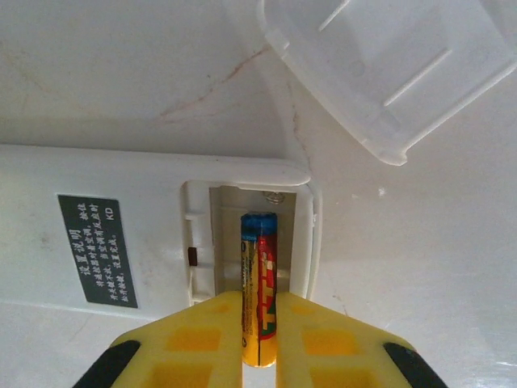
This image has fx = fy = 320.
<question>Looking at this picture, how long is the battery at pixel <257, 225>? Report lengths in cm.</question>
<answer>About 4.4 centimeters.</answer>
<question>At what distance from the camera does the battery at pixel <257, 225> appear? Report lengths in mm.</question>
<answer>About 86 millimeters.</answer>
